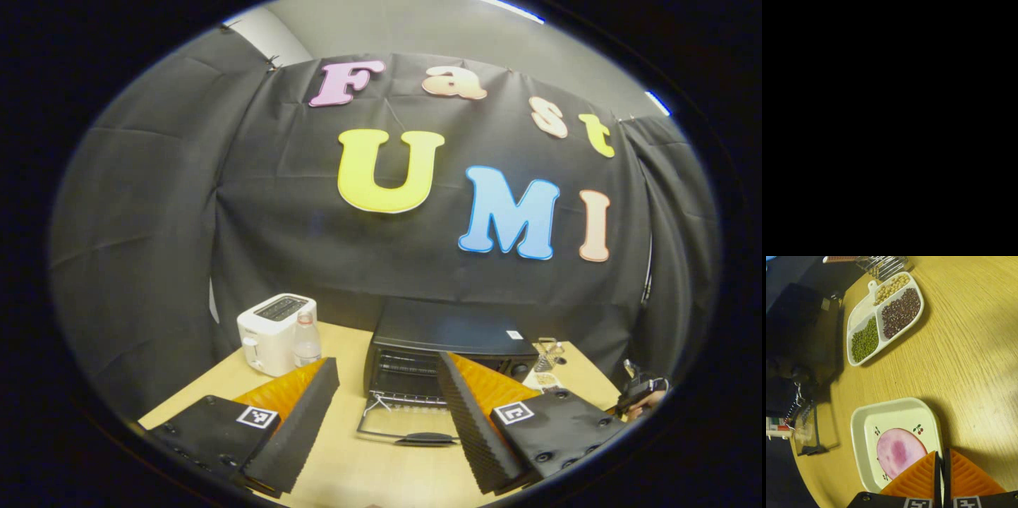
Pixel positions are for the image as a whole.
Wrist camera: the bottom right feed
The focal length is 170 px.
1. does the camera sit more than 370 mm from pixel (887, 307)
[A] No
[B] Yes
A
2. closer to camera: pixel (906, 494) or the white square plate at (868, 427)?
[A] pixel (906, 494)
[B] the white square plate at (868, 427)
A
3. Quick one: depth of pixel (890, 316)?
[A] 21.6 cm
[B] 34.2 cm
A
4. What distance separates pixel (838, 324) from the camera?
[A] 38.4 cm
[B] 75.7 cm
A
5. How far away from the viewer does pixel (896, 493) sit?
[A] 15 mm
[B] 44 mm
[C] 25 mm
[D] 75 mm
D
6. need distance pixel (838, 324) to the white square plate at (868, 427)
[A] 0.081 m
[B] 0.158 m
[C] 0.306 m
C
